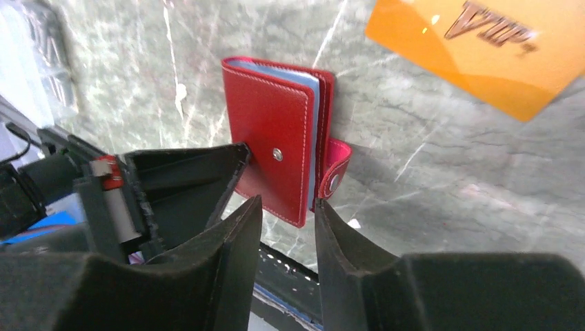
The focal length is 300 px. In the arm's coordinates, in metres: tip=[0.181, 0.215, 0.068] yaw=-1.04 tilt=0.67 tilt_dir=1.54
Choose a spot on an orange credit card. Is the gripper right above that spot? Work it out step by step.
Orange credit card: at (502, 46)
Going straight down, the gripper lands at: (330, 163)
Offset right in the image ≈ 0.069 m
Offset up in the image ≈ 0.072 m
Image right, in the arm's axes = (cos(yaw), sin(yaw)) = (cos(-1.04), sin(-1.04)) = (0.506, -0.862)
Image up, in the arm's axes = (-sin(yaw), cos(yaw)) = (0.862, 0.506)
Move = offset right × image right + offset up × image up = 0.069 × (0.506, -0.862) + 0.072 × (0.862, 0.506) = (0.097, -0.023) m
Target = tip + move = (0.181, 0.215) + (0.097, -0.023) = (0.278, 0.192) m
Distance to move = √(0.097² + (-0.023)²) = 0.100 m
Lined up (within 0.02 m)? 0.100 ≥ 0.02, so no
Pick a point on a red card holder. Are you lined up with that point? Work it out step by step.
Red card holder: at (271, 101)
Going straight down, the gripper lands at: (330, 163)
Offset right in the image ≈ -0.037 m
Offset up in the image ≈ 0.034 m
Image right, in the arm's axes = (cos(yaw), sin(yaw)) = (cos(-1.04), sin(-1.04)) = (0.506, -0.862)
Image up, in the arm's axes = (-sin(yaw), cos(yaw)) = (0.862, 0.506)
Move = offset right × image right + offset up × image up = -0.037 × (0.506, -0.862) + 0.034 × (0.862, 0.506) = (0.011, 0.049) m
Target = tip + move = (0.181, 0.215) + (0.011, 0.049) = (0.192, 0.264) m
Distance to move = √(0.011² + 0.049²) = 0.050 m
Lined up (within 0.02 m)? 0.050 ≥ 0.02, so no
